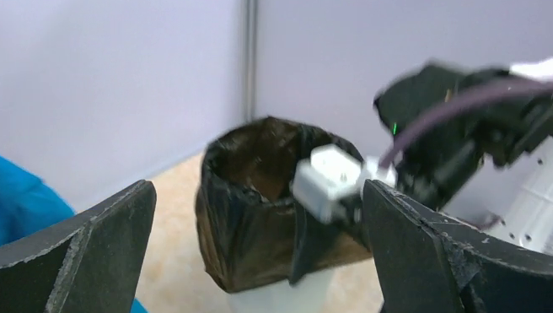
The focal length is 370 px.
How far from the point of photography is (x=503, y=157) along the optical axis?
0.314 m

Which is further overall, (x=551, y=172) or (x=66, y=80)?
(x=66, y=80)

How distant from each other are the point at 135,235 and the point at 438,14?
0.825 meters

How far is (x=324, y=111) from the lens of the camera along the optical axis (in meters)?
1.038

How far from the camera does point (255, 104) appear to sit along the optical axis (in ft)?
3.889

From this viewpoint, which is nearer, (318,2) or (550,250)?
(550,250)

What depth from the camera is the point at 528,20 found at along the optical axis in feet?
2.258

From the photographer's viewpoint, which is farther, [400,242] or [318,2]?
[318,2]

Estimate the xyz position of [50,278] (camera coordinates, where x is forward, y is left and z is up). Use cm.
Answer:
(7.4, 4.7, -2.6)

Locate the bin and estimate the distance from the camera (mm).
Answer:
(277, 311), 530 mm

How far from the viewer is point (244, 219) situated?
0.415m

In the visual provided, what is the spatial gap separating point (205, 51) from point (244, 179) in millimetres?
518

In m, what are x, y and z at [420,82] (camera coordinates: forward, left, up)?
(0.286, -0.111, 0.058)

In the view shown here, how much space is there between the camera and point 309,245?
369 mm

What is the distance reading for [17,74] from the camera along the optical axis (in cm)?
62.3

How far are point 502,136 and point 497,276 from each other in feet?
0.933

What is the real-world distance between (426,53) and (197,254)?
0.654m

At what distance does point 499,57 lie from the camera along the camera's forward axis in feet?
2.427
